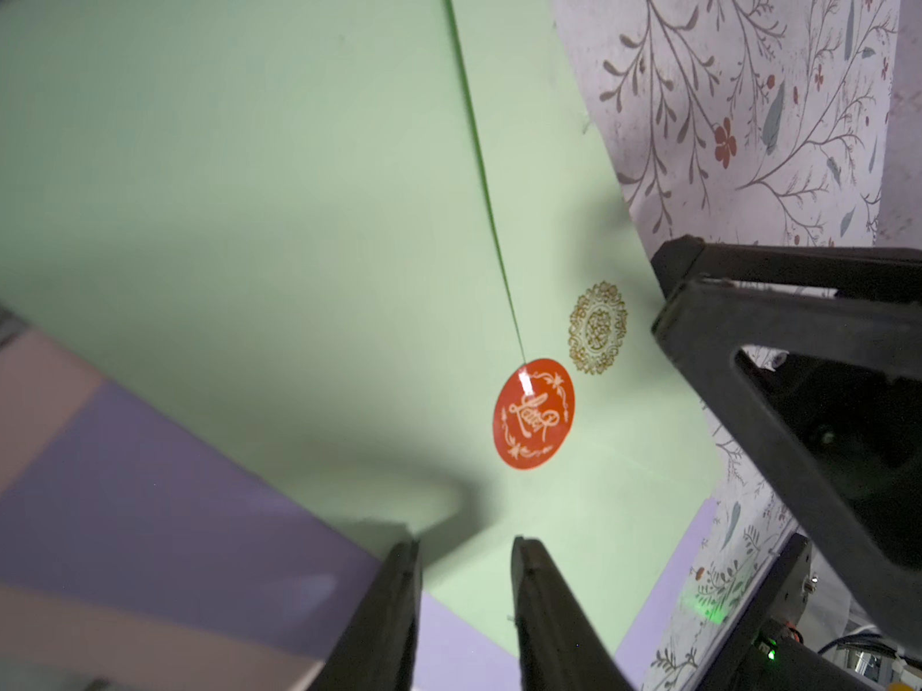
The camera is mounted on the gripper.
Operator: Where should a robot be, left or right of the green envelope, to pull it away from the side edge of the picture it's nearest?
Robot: Right
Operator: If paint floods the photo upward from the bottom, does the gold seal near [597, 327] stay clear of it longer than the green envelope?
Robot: No
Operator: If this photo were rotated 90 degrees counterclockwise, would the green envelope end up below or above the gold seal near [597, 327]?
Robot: Below
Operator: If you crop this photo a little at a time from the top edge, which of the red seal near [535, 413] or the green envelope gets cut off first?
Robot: The green envelope
